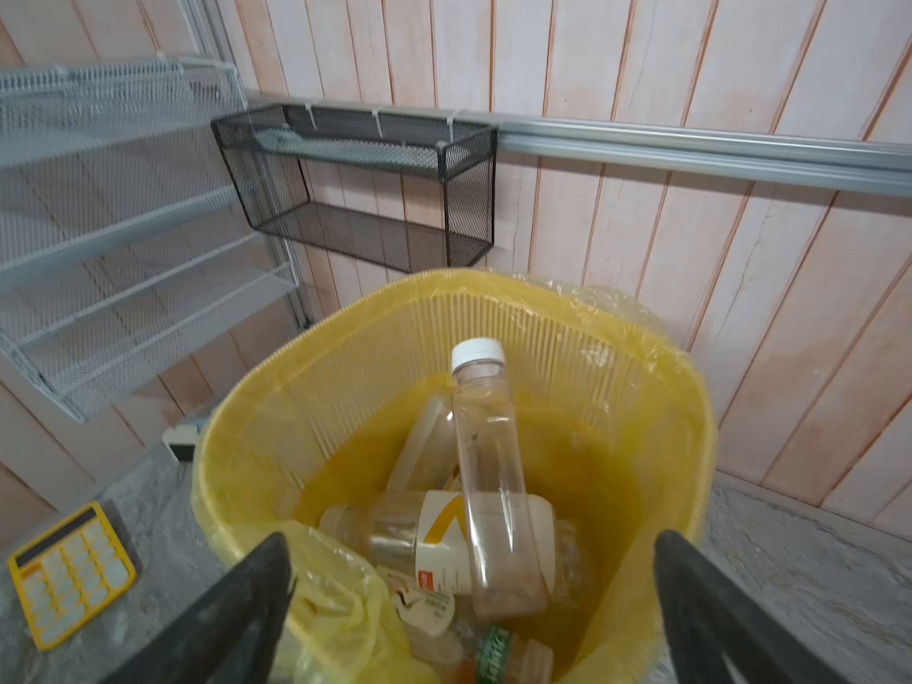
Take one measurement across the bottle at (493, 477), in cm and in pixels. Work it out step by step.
Actual span ≈ 3.8 cm
Edges: (461, 483), (523, 472)
Span in pixels = sqrt((523 - 461)^2 + (483 - 472)^2) = 63 px
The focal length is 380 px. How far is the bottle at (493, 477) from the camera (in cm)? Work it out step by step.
Distance = focal length * actual span / span in pixels = 380 * 3.8 / 63 = 22.9 cm
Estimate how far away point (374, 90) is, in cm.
50.3
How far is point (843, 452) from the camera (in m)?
0.453
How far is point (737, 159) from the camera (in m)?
0.340
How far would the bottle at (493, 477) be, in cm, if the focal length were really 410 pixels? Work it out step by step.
Distance = focal length * actual span / span in pixels = 410 * 3.8 / 63 = 24.7 cm
